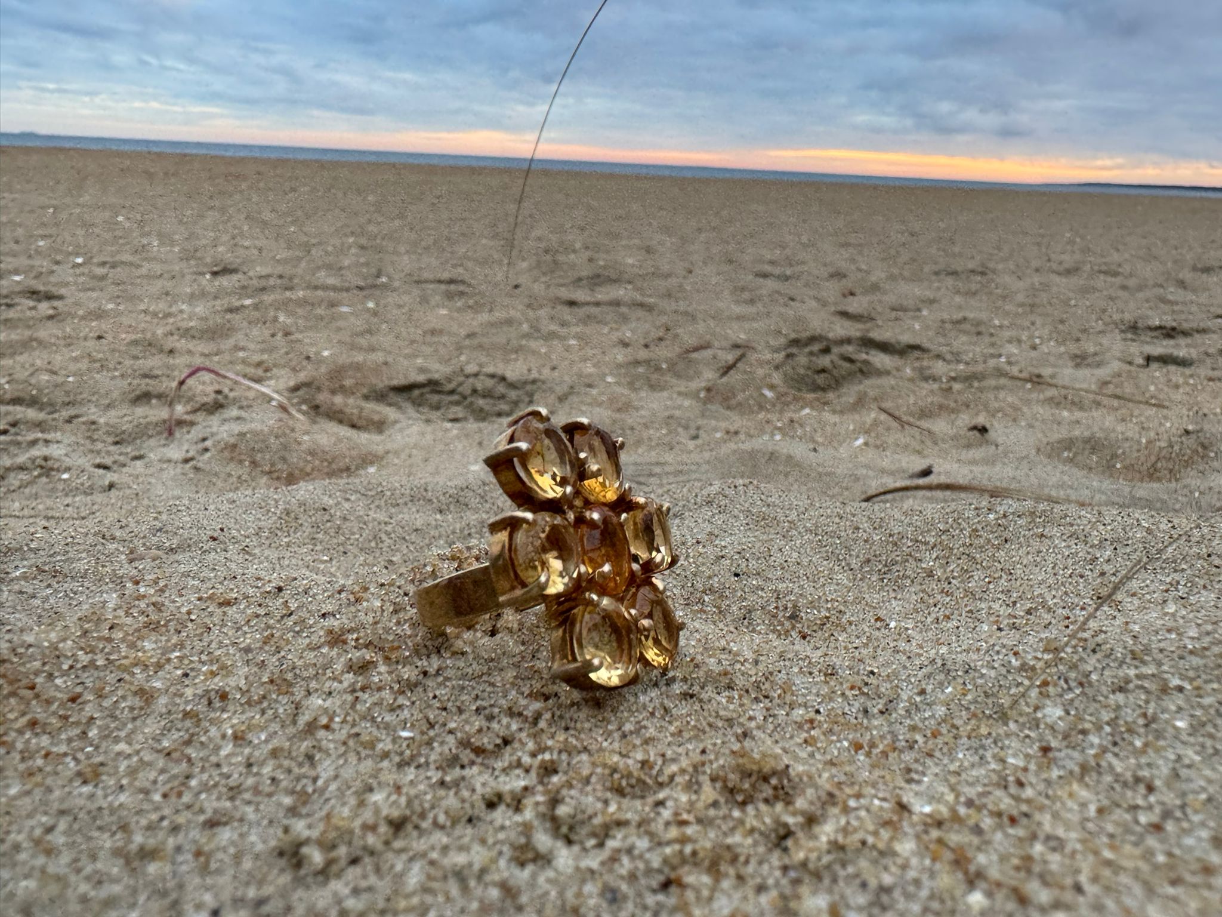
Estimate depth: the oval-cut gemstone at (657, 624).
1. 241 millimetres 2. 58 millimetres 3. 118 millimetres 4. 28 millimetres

3

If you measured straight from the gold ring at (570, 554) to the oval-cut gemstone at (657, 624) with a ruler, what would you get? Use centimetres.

1.2 centimetres

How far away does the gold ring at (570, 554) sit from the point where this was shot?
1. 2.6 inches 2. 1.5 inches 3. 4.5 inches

3

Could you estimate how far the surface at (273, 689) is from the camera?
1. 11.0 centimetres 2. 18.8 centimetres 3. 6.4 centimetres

1

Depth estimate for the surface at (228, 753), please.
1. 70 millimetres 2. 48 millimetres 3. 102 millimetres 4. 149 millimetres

3

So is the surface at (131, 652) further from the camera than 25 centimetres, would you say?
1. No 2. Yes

1

